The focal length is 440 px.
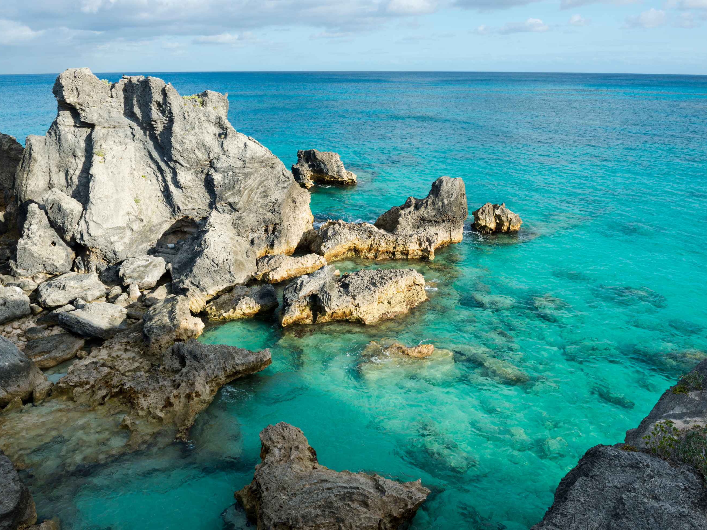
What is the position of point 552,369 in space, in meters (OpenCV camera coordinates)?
(6.78, 3.56, 14.91)

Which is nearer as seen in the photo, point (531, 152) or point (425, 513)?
point (425, 513)

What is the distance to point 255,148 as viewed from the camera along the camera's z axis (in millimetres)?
21169

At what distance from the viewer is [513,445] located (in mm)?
11697

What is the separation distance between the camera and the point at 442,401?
43.0ft

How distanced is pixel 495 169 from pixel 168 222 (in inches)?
1223

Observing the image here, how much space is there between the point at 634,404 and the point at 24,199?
24.8 m

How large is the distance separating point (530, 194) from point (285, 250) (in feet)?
72.3

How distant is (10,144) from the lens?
22369 millimetres

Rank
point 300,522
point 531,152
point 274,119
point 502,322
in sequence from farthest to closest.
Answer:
point 274,119, point 531,152, point 502,322, point 300,522

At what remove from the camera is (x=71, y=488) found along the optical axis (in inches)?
383

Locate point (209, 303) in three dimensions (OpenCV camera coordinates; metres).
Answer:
(-5.79, 1.56, 17.53)

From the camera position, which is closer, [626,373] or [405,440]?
[405,440]

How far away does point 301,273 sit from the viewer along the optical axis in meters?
20.3

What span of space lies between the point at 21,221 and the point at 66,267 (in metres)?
3.64

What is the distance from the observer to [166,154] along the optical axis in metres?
19.9

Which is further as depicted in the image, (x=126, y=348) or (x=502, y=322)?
(x=502, y=322)

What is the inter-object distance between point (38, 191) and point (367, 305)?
15.3 metres

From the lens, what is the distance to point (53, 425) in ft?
37.4

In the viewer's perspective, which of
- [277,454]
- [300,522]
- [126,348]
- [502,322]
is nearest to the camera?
[300,522]

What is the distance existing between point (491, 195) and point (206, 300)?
79.0 ft

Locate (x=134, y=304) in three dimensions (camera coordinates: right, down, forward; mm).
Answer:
(-8502, 1516, 16952)

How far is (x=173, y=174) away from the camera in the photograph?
66.0 feet
